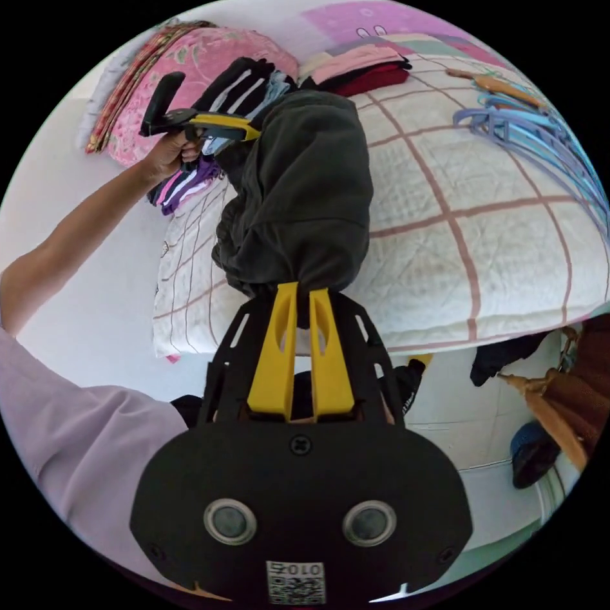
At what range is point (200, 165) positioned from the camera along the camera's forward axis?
0.528 meters

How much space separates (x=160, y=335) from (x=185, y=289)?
14.72 inches

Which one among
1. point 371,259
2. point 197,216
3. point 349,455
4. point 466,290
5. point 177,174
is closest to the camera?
point 349,455

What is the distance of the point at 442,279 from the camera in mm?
196

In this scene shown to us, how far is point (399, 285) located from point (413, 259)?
44 millimetres

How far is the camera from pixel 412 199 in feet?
0.745

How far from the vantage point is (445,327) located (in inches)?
7.77

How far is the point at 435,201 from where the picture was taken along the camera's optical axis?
0.206 m

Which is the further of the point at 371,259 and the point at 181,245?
the point at 181,245

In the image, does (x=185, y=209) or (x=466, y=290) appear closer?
(x=466, y=290)

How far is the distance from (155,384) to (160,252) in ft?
2.508

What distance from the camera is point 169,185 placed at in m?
0.556

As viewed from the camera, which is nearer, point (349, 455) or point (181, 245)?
point (349, 455)

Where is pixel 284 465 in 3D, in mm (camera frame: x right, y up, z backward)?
(-6, -45, -39)

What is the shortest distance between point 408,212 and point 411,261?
0.084 metres

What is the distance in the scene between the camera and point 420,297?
21.4cm

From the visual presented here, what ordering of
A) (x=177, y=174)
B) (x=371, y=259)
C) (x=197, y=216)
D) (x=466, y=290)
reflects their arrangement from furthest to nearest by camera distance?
(x=197, y=216)
(x=177, y=174)
(x=371, y=259)
(x=466, y=290)

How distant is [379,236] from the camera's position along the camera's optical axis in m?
0.253

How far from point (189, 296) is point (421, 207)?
75.9 centimetres

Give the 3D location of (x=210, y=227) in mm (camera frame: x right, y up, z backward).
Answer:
(-360, 296, -596)

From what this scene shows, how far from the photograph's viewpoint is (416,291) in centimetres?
21.7

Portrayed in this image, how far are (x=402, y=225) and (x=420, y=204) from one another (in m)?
0.049

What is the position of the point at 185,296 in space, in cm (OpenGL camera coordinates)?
(-49.1, 3.7, -64.6)
